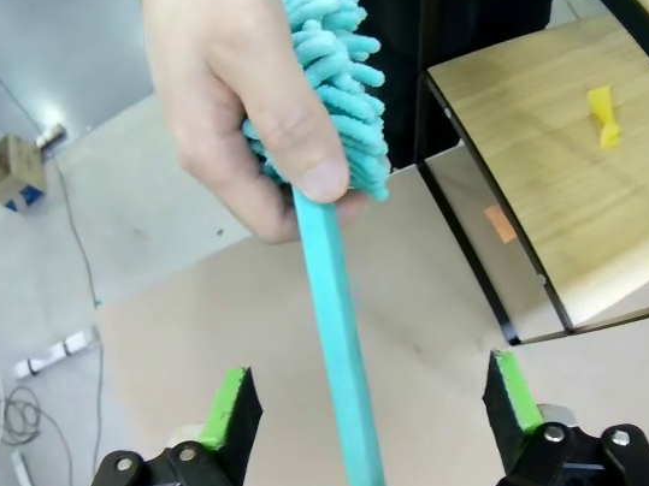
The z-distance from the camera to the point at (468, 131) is 26.9 cm.
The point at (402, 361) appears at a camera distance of 39.0 cm.
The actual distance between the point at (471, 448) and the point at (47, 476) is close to 172.4 cm.
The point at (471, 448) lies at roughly 35.7 cm from the camera.
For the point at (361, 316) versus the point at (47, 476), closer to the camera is the point at (361, 316).
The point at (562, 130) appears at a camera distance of 25.7 cm.
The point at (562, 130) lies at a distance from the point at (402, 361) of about 24.5 cm.
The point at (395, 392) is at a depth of 38.4 cm.
